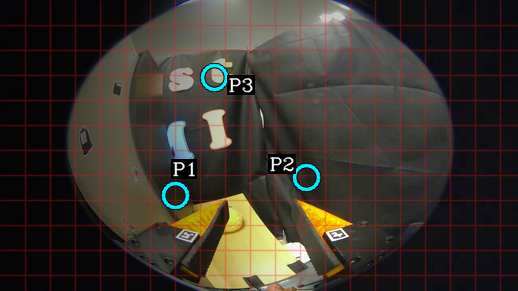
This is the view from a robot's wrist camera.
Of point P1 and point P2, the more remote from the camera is point P2.
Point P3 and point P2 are 101 centimeters apart.
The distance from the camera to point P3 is 79 centimeters.
